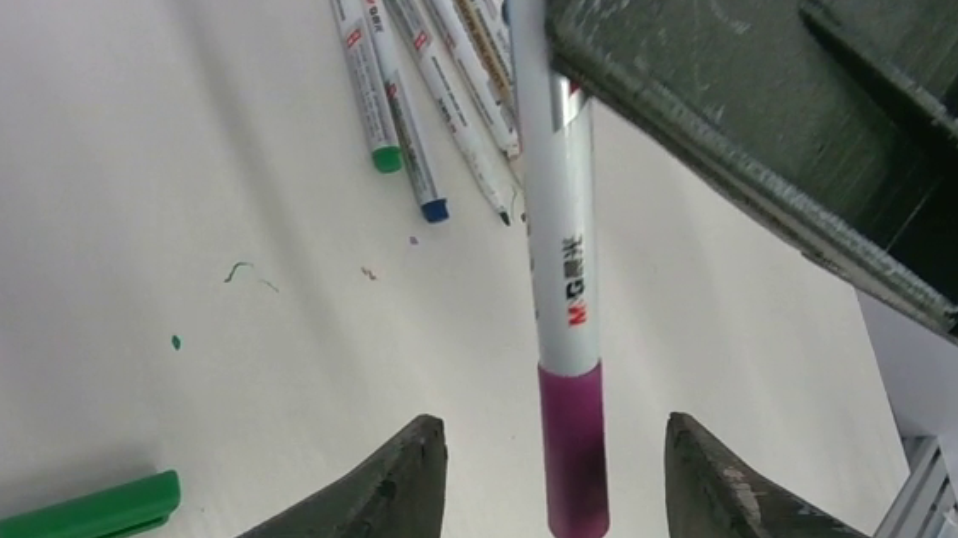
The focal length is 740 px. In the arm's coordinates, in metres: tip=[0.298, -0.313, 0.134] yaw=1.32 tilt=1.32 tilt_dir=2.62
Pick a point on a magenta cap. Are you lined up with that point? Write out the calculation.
Magenta cap: at (574, 424)
Where the gripper would land if lowered vertically: (279, 485)
Gap right in the picture ~ -0.012 m (measured in the arm's xy plane; from this camera angle, the point appears right of the landing spot)
Gap up in the picture ~ -0.003 m
Picture right, in the arm's axes = (cos(yaw), sin(yaw)) = (cos(1.32), sin(1.32)) = (0.248, 0.969)
Picture up, in the arm's axes = (-sin(yaw), cos(yaw)) = (-0.969, 0.248)
Move = gap right * picture right + gap up * picture up = -0.012 * (0.248, 0.969) + (-0.003) * (-0.969, 0.248) = (0.000, -0.012) m
Target = tip + move = (0.298, -0.313) + (0.000, -0.012) = (0.298, -0.325) m
Length of the move = sqrt(0.000**2 + (-0.012)**2) = 0.012 m
Lined up (within 0.02 m)? 0.012 < 0.02, so yes
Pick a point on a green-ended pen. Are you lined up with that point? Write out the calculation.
Green-ended pen: at (72, 526)
Where the gripper would land if lowered vertically: (279, 485)
Gap right in the picture ~ -0.057 m
Gap up in the picture ~ -0.016 m
Picture right, in the arm's axes = (cos(yaw), sin(yaw)) = (cos(1.32), sin(1.32)) = (0.248, 0.969)
Picture up, in the arm's axes = (-sin(yaw), cos(yaw)) = (-0.969, 0.248)
Move = gap right * picture right + gap up * picture up = -0.057 * (0.248, 0.969) + (-0.016) * (-0.969, 0.248) = (0.001, -0.059) m
Target = tip + move = (0.298, -0.313) + (0.001, -0.059) = (0.299, -0.372) m
Length of the move = sqrt(0.001**2 + (-0.059)**2) = 0.059 m
Lined up (within 0.02 m)? 0.059 >= 0.02, so no
